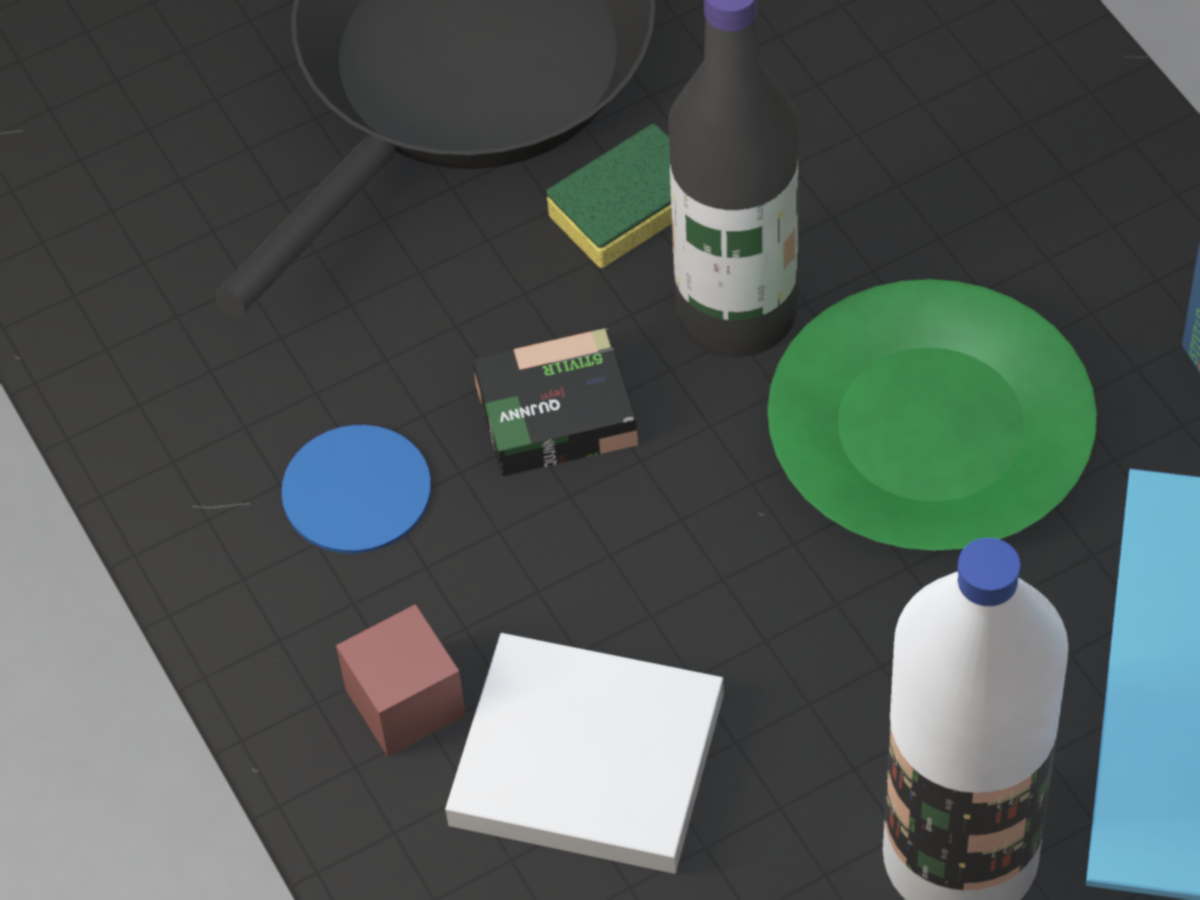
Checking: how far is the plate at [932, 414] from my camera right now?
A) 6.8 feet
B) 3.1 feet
A
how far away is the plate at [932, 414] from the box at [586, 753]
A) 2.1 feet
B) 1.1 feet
B
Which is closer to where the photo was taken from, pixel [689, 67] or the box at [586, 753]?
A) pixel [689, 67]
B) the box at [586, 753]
B
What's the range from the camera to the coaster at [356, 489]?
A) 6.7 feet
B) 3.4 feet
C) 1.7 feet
A
